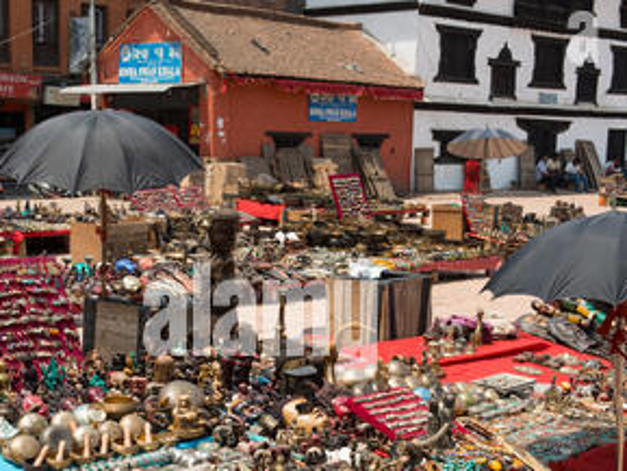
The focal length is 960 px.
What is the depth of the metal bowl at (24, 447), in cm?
591.0
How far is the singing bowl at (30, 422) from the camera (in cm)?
614.3
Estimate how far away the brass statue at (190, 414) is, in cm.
658.6
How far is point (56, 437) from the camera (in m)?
6.020
